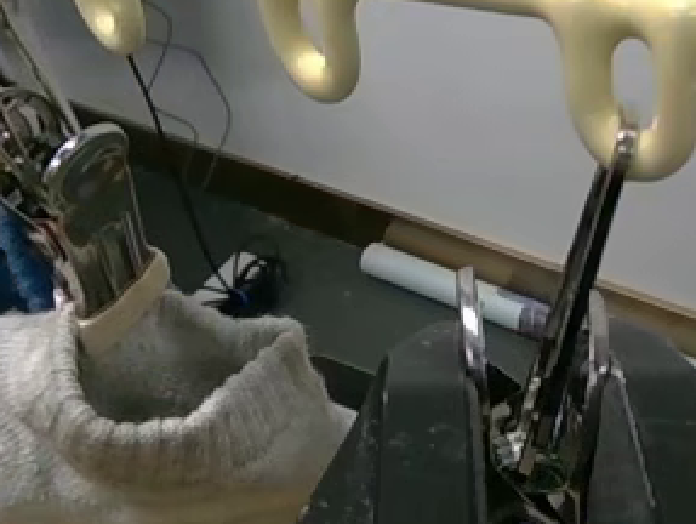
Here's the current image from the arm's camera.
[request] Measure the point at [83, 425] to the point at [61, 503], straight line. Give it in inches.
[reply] Roughly 0.6 in
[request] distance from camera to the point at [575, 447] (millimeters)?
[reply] Roughly 87 mm
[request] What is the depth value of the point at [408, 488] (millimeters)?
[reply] Roughly 70 mm
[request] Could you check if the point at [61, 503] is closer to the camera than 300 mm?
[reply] Yep
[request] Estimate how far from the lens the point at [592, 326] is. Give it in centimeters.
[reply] Roughly 8.8 cm
